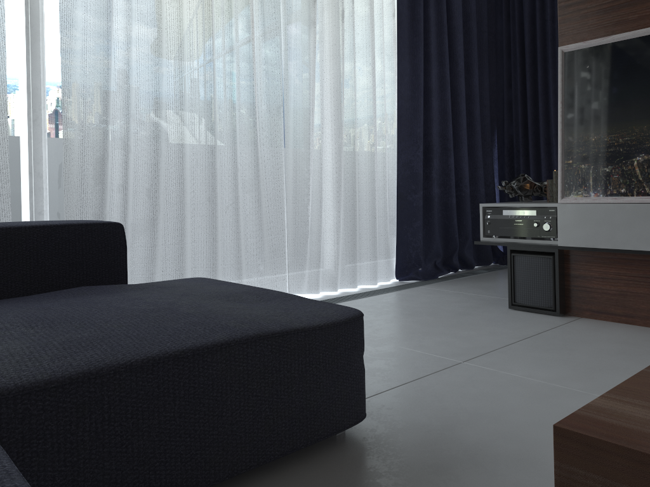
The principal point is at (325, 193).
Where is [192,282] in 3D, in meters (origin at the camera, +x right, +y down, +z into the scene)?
(-0.42, 0.28, 1.77)

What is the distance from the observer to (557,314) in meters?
2.49

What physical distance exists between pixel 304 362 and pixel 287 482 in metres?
0.23

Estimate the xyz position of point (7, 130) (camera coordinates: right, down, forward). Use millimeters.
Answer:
(-1214, -242, 2148)

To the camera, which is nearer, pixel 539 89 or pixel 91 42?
pixel 91 42

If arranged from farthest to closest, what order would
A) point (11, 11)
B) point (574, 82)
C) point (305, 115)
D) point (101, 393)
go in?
point (305, 115) > point (574, 82) > point (11, 11) > point (101, 393)

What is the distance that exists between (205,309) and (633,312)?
1876 millimetres

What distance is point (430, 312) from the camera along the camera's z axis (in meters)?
2.64

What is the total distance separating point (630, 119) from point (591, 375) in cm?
112

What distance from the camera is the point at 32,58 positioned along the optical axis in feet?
7.47

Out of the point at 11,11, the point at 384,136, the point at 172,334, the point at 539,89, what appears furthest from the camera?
the point at 539,89

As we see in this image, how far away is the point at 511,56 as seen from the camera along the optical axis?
4217mm

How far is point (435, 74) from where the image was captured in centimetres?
384

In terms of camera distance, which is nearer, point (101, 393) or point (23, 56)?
point (101, 393)

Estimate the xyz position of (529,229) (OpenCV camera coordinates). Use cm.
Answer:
(97, 17, 265)

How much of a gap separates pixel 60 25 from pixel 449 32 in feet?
8.64

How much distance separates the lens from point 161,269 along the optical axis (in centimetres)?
252

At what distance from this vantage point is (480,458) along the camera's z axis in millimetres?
1192

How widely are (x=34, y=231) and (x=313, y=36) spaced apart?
190 cm

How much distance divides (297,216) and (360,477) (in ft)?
6.49

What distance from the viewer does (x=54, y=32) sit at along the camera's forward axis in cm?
243

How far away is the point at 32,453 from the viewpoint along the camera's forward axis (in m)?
0.83

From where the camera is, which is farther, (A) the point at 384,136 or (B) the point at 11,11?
(A) the point at 384,136
